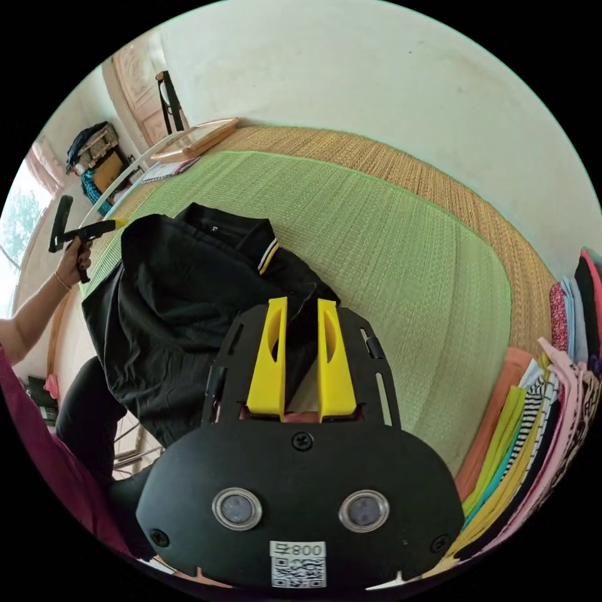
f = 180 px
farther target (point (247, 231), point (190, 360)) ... point (247, 231)
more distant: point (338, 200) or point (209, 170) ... point (209, 170)
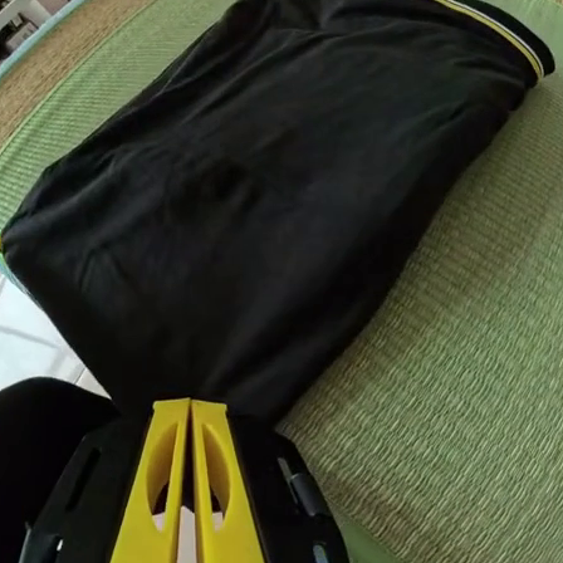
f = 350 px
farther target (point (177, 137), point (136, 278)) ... point (177, 137)
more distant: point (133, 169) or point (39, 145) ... point (39, 145)
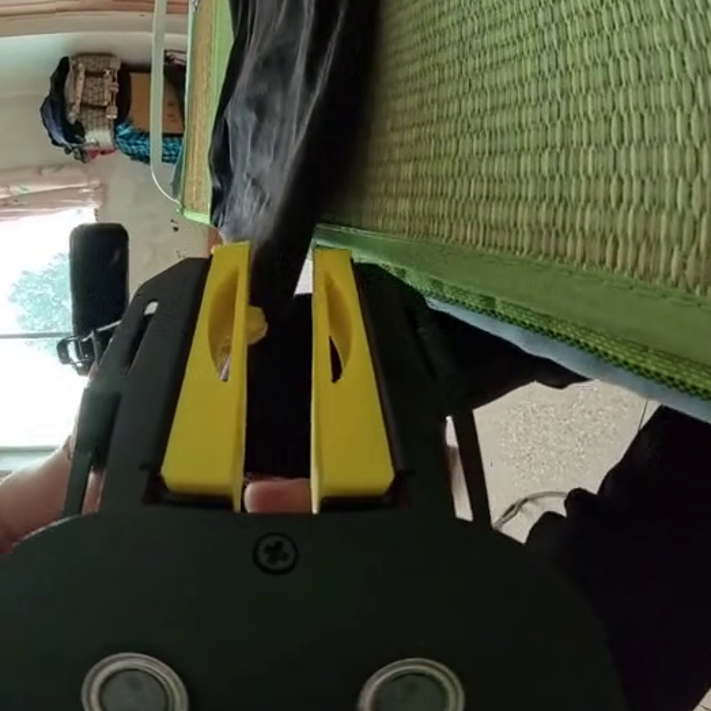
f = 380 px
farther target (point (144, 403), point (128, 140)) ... point (128, 140)
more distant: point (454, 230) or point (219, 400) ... point (454, 230)
